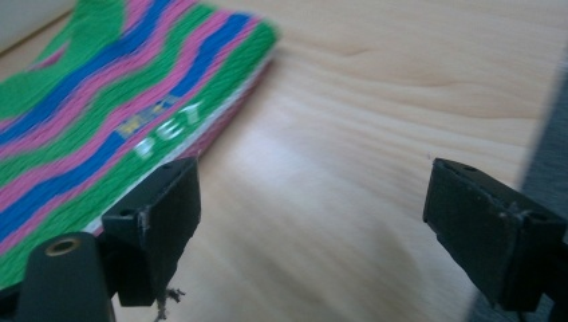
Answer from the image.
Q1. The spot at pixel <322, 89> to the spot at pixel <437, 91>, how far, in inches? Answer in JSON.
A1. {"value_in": 2.4}

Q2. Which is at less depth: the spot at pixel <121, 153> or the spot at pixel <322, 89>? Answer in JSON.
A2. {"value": "spot at pixel <121, 153>"}

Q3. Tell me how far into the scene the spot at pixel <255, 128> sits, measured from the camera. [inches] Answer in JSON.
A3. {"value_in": 6.0}

